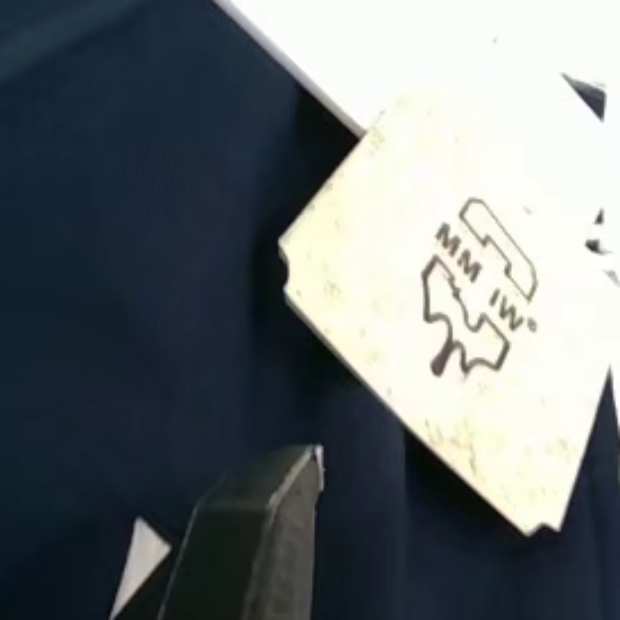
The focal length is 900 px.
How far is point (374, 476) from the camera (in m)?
0.123
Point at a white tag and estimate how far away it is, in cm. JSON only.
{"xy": [437, 270], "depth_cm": 13.6}
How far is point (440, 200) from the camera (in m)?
0.142
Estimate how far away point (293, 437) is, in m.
0.120
